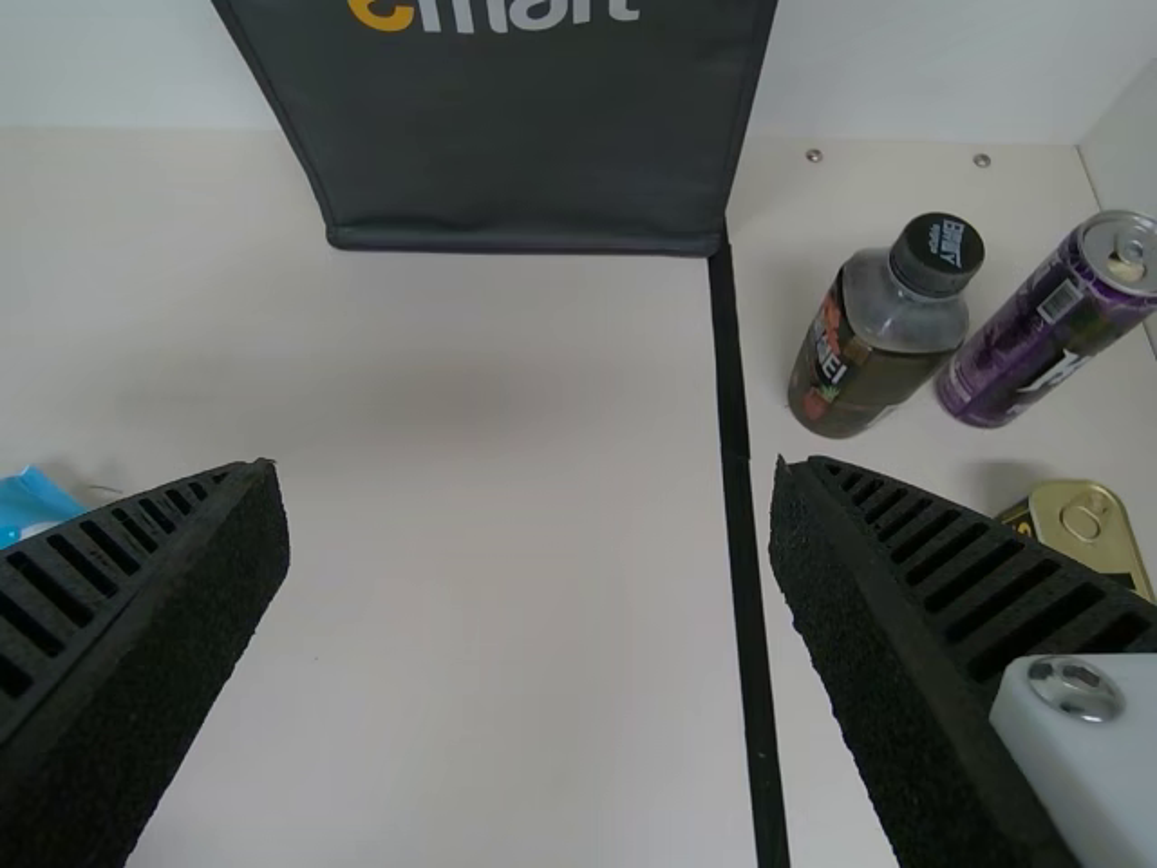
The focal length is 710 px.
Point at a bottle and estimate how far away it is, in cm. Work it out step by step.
Position in the image: (890, 324)
Endpoints: (837, 275), (934, 372)
Apparent span = sqrt((934 - 837)^2 + (372 - 275)^2) = 137 px
Actual span: about 7.6 cm
Depth = focal length * actual span / apparent span = 710 * 7.6 / 137 = 39.4 cm
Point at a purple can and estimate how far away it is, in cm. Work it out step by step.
Position in the image: (1094, 288)
Endpoints: (1021, 286), (1090, 355)
Apparent span = sqrt((1090 - 1021)^2 + (355 - 286)^2) = 98 px
Actual span: about 5.3 cm
Depth = focal length * actual span / apparent span = 710 * 5.3 / 98 = 38.4 cm
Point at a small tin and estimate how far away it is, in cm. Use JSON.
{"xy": [1074, 516], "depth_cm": 41.3}
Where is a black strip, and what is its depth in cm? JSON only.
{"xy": [725, 317], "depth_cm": 52.4}
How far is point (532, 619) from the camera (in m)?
0.429
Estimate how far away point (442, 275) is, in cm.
53.5
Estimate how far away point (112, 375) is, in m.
0.496
